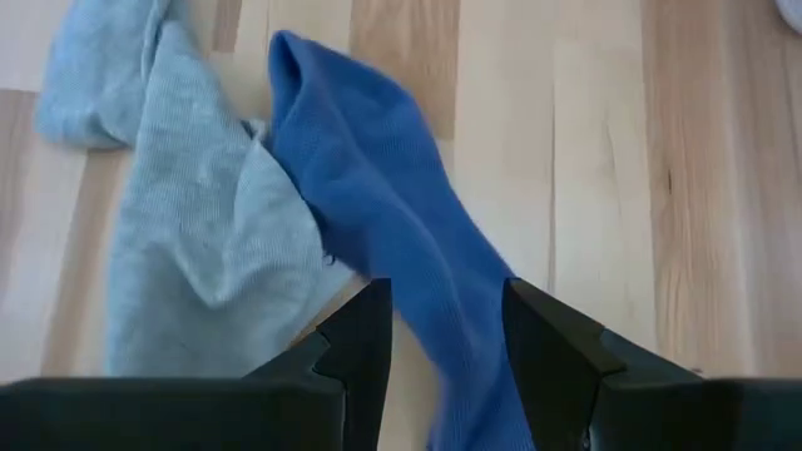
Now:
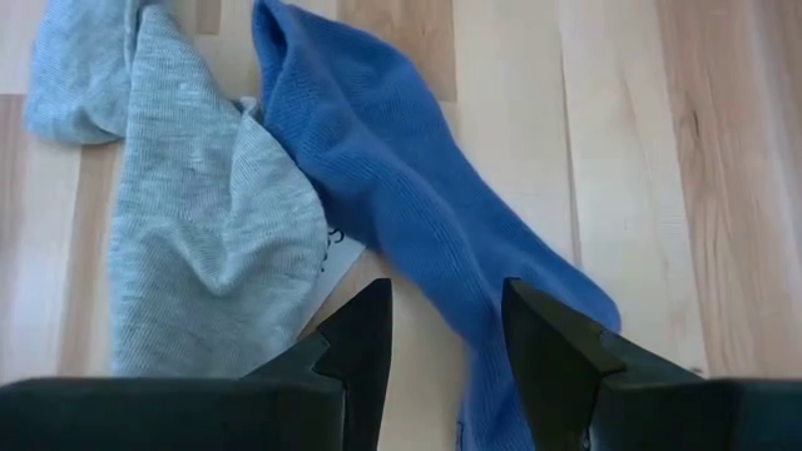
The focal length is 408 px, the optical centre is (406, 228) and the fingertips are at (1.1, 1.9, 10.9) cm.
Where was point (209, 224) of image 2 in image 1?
[209, 240]
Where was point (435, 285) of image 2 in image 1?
[416, 315]
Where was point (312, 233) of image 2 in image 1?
[308, 260]
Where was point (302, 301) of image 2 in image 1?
[292, 321]
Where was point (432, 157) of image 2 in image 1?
[426, 194]
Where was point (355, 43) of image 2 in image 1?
[364, 78]
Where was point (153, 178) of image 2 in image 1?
[158, 190]
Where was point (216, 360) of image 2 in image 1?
[203, 372]
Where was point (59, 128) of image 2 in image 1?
[69, 130]
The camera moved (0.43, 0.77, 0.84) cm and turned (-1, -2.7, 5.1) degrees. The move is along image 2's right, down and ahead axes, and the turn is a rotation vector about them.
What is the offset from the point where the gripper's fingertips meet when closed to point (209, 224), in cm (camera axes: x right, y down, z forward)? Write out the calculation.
Same point in image 1: (209, 240)
Lens distortion: small
Without the rotation = (209, 240) rotated by (1, 2.7, -5.1) degrees = (234, 249)
Parallax in x = 234 - 209 = 25 px
Pixels from centre = 234 - 406 = -172 px
Depth = (focal length · move right - pixels from centre · move ahead) / parallax = (408 · 0.43 - (-172) · 0.84) / 25 = (175.44 - (-144.48)) / 25 = 319.92 / 25 = 12.8 cm
Right of the camera = (x - centre x) · depth / focal length = (209 - 406) · 12.8 / 408 = -6.2 cm
Down from the camera = (y - centre y) · depth / focal length = (224 - 228) · 12.8 / 408 = -0.1 cm
Offset = (right, down, depth) - fingertips = (-6.2, -0.1, 12.8) - (1.1, 1.9, 10.9) = (-7.3, -2.0, 1.9) cm
Between the fingers? no
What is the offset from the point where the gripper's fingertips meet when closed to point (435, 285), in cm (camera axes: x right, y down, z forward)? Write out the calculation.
Same point in image 1: (416, 315)
Lens distortion: small
Without the rotation = (416, 315) rotated by (1, 2.7, -5.1) degrees = (443, 306)
Parallax in y = 306 - 285 = 21 px
Pixels from centre = 306 - 228 = 78 px
Depth = (focal length · move down - pixels from centre · move ahead) / parallax = (408 · 0.77 - 78 · 0.84) / 21 = (314.16 - 65.52) / 21 = 248.64 / 21 = 11.8 cm
Right of the camera = (x - centre x) · depth / focal length = (435 - 406) · 11.8 / 408 = 0.8 cm
Down from the camera = (y - centre y) · depth / focal length = (285 - 228) · 11.8 / 408 = 1.6 cm
Offset = (right, down, depth) - fingertips = (0.8, 1.6, 11.8) - (1.1, 1.9, 10.9) = (-0.3, -0.3, 0.9) cm
Between the fingers? maybe
